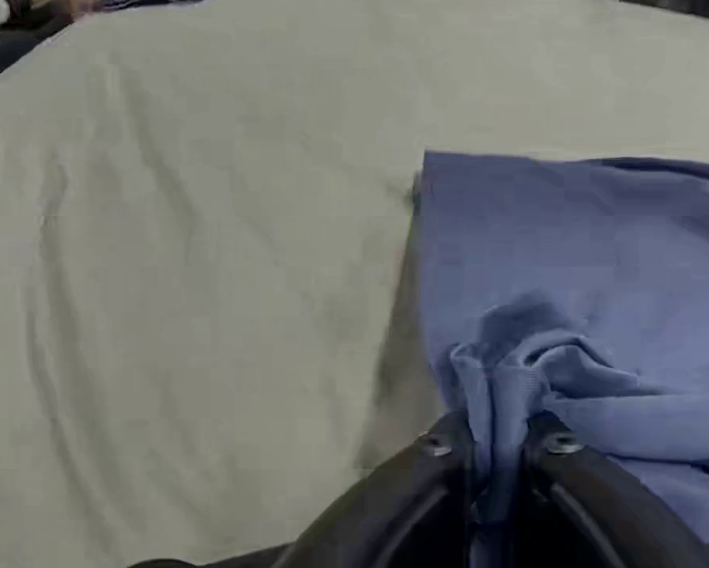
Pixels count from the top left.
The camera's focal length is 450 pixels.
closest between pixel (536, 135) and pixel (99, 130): pixel (536, 135)
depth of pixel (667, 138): 32.6 centimetres
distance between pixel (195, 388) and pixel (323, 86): 31.1 centimetres
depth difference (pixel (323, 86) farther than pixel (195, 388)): 18.5 centimetres
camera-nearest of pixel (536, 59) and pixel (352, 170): pixel (352, 170)
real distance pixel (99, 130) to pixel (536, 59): 48.4 centimetres
